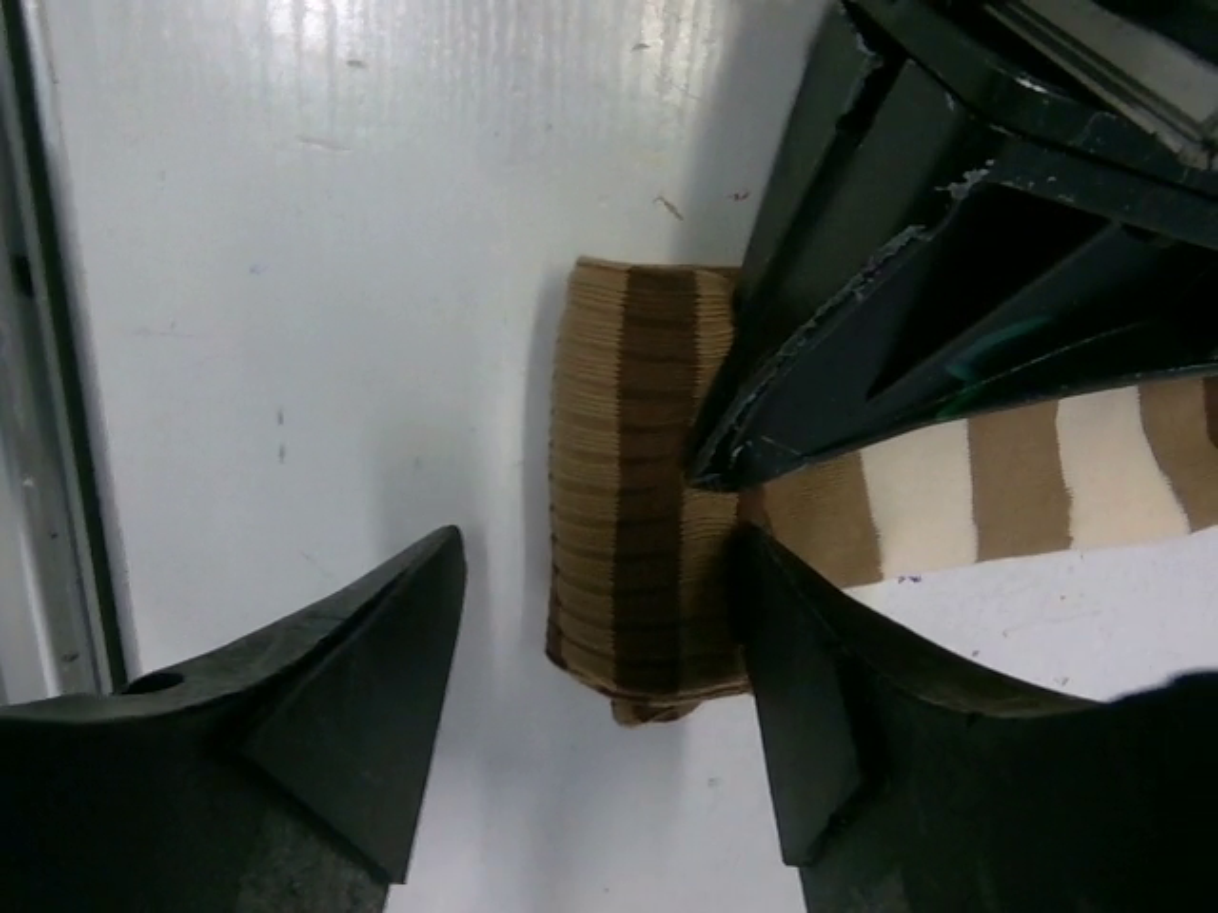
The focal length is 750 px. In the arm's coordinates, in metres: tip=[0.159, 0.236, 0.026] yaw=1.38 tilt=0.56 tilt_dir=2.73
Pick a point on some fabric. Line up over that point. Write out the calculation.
Fabric: at (1114, 466)
Where the gripper would land: (597, 545)
Offset right in the image ≈ 0.127 m
Offset up in the image ≈ 0.005 m
Image right, in the arm's axes = (cos(yaw), sin(yaw)) = (cos(1.38), sin(1.38)) = (0.190, 0.982)
Image up, in the arm's axes = (-sin(yaw), cos(yaw)) = (-0.982, 0.190)
Move = offset right * image right + offset up * image up = 0.127 * (0.190, 0.982) + 0.005 * (-0.982, 0.190) = (0.019, 0.126) m
Target = tip + move = (0.159, 0.236) + (0.019, 0.126) = (0.178, 0.362) m
Distance to move = sqrt(0.019^2 + 0.126^2) = 0.127 m
Already lined up (within 0.02 m)? 0.127 >= 0.02, so no
